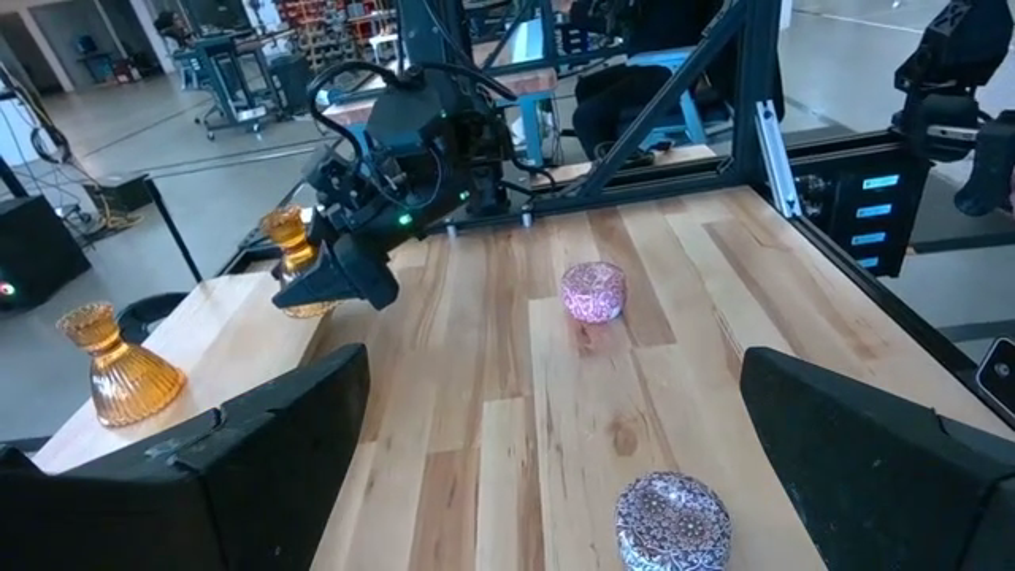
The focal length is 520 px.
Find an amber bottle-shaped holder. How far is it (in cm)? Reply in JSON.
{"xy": [138, 383], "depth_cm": 42.5}
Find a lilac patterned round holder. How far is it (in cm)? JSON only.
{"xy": [674, 528], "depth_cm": 28.2}
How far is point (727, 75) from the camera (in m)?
0.70
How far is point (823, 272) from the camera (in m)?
0.53
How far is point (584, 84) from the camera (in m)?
2.60
